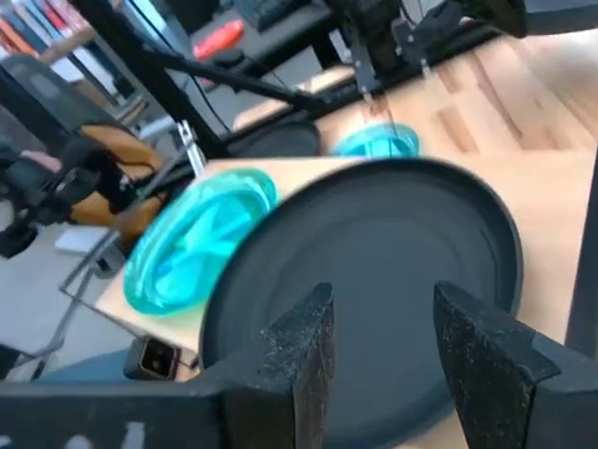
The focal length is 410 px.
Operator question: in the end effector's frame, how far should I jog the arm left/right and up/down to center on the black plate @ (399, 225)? Right 20 millimeters / down 34 millimeters
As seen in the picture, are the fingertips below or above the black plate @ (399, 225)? Below
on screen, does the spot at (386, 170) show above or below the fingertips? Above
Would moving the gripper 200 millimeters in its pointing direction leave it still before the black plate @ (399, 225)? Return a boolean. False
